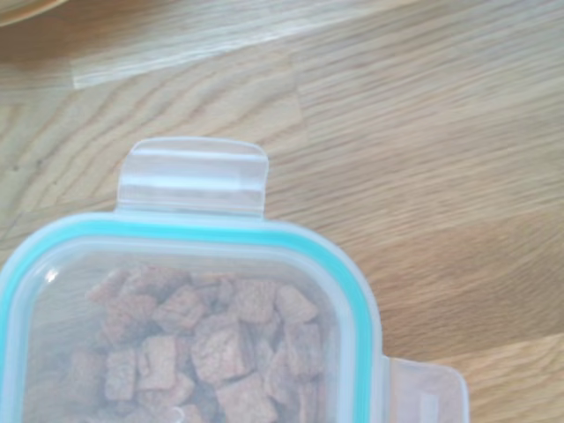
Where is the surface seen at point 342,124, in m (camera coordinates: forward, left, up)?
(0.235, -0.024, 0.040)

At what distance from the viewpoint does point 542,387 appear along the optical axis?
218 millimetres

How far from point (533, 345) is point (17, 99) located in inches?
9.99

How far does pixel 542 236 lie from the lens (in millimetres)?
224

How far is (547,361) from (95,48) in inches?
9.51

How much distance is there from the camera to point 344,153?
0.768 feet

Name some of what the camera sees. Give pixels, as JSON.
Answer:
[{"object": "lid", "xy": [177, 265]}]

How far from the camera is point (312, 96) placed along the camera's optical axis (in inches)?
9.36

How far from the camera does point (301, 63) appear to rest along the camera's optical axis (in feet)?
0.79

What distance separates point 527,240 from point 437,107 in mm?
68

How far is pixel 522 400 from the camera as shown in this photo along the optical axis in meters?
0.22

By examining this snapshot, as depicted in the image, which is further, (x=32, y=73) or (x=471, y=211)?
(x=32, y=73)

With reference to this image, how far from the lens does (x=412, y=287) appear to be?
226 mm

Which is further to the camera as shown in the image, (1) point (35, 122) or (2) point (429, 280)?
(1) point (35, 122)

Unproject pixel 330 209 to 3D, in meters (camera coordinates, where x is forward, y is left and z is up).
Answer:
(0.232, -0.018, 0.002)

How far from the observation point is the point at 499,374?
0.22 m
